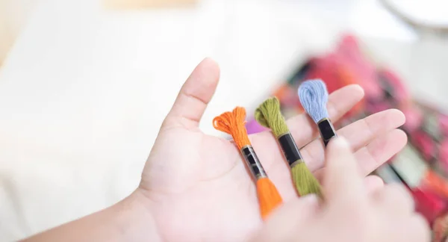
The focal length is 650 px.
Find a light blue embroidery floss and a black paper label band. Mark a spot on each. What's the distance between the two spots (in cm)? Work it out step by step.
Light blue embroidery floss: at (317, 106), depth ≈ 43.0 cm
Black paper label band: at (290, 149), depth ≈ 41.4 cm
Difference in the image plane ≈ 3.4 cm
Depth difference = 43.0 - 41.4 = 1.6 cm
Distance = √(difference in the image plane² + depth difference²) = √(3.4² + 1.6²) = 3.8 cm
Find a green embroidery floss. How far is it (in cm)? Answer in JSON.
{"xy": [287, 146], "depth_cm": 41.5}
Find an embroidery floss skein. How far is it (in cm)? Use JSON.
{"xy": [250, 157], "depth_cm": 40.9}
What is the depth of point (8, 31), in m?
0.554
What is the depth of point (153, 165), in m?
0.392
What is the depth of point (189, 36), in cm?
58.1
